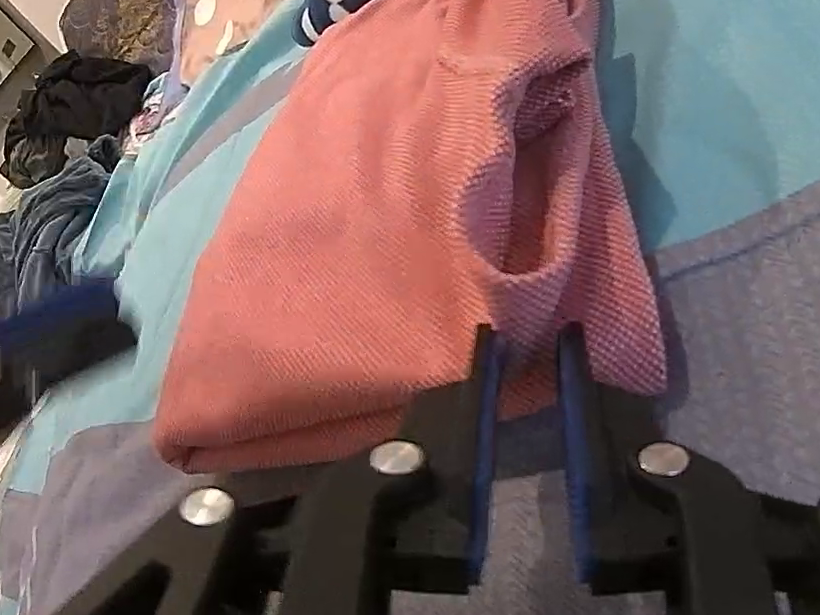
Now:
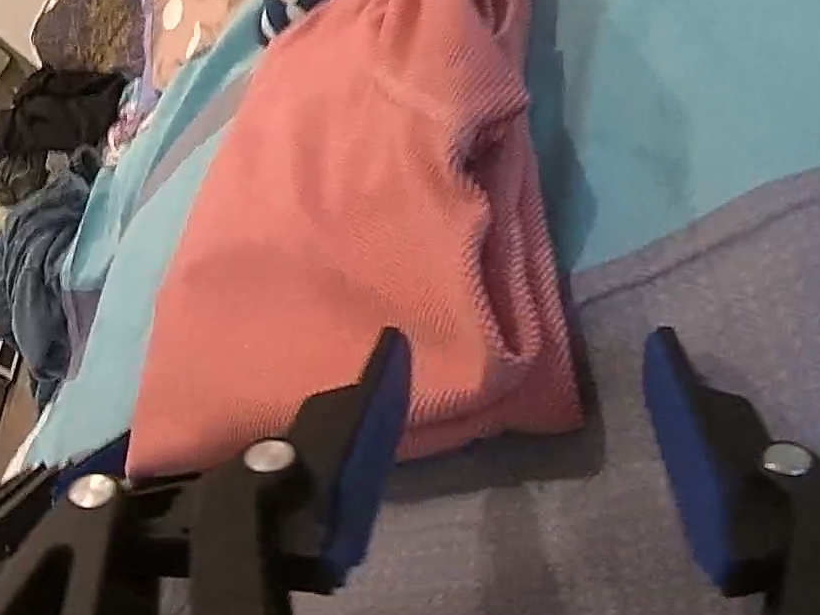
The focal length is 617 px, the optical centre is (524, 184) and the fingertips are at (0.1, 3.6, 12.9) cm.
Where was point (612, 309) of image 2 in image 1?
[696, 283]
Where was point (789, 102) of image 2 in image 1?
out of view
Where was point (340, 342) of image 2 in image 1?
[392, 317]
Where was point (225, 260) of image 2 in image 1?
[273, 233]
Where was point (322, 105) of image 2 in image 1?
[383, 84]
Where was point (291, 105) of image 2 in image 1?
[350, 84]
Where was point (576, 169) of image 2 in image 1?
[653, 155]
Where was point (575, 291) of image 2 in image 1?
[659, 266]
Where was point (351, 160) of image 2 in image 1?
[413, 135]
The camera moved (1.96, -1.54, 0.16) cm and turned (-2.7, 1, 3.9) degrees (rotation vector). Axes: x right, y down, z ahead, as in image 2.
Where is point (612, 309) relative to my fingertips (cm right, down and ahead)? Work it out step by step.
Match in image 1: (696, 283)
Lens distortion: small
Corrected for the turn = (696, 283) rotated by (2.7, -1, -3.9) degrees = (689, 242)
Parallax in x = 689 - 612 = 77 px
Pixels from centre = 689 - 524 = 165 px
Depth = (focal length * move right - pixels from centre * move ahead) / parallax = (617 * 1.96 - 165 * 0.16) / 77 = (1209.32 - 26.4) / 77 = 1182.92 / 77 = 15.4 cm
Right of the camera = (x - centre x) * depth / focal length = (612 - 524) * 15.4 / 617 = 2.2 cm
Down from the camera = (y - centre y) * depth / focal length = (309 - 184) * 15.4 / 617 = 3.1 cm
From the fingertips = (right, down, depth) - fingertips = (2.2, 3.1, 15.4) - (0.1, 3.6, 12.9) = (2.1, -0.5, 2.5) cm
Would closing now pinch that exact spot? no
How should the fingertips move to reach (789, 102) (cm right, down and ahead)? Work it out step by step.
Match in image 1: out of view, so can't triangulate
Estimated depth ≈ 14.9 cm
Right of the camera ≈ 6.9 cm
Down from the camera ≈ -2.1 cm
From the fingertips = (right, down, depth) - fingertips = (6.9, -2.1, 14.9) - (0.1, 3.6, 12.9) = (6.8, -5.7, 2.0) cm
Would closing now pinch that exact spot? no
